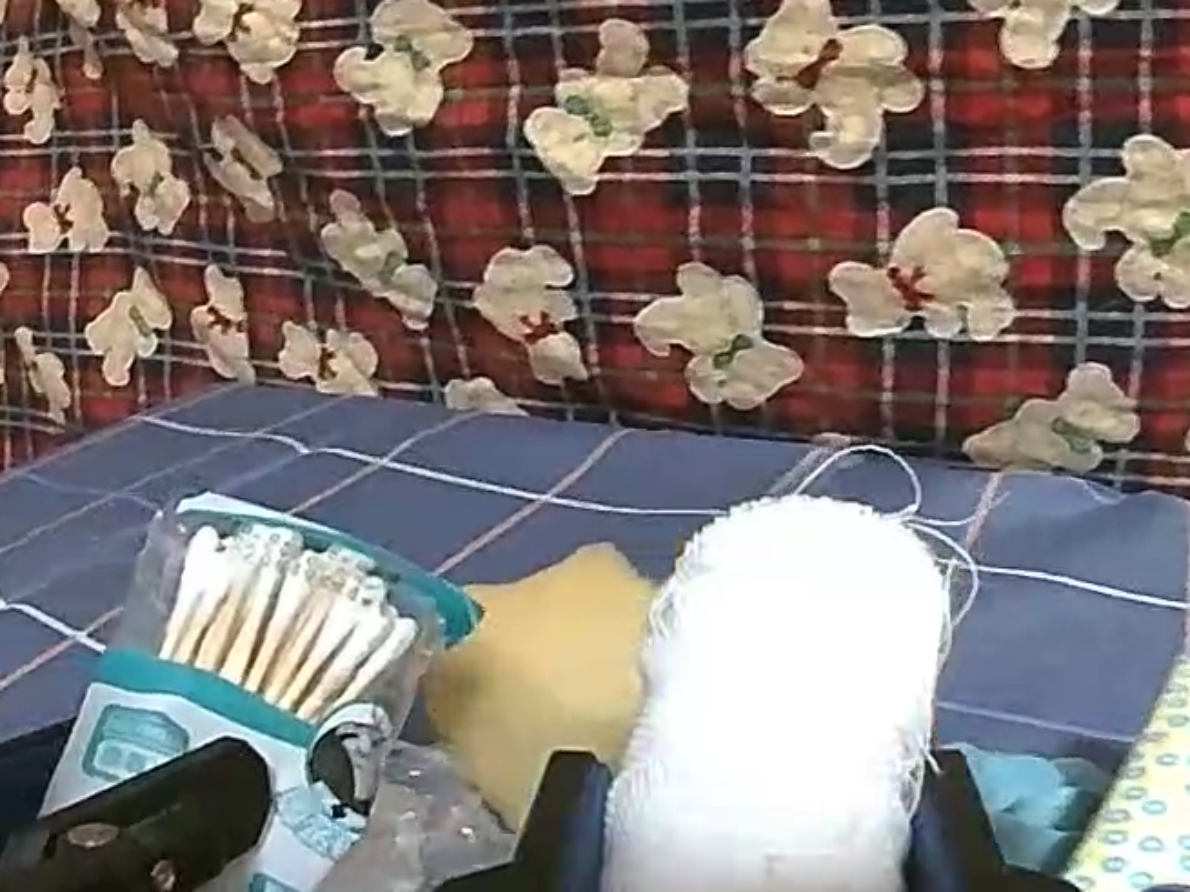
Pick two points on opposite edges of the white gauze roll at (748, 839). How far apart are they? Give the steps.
Physical size ≈ 3.0 cm
Edges: (606, 826), (903, 854)
Size in pixels = √((903 - 606)² + (854 - 826)²) = 298 px
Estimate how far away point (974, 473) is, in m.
0.480
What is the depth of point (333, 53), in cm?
49.6
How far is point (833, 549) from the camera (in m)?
0.132
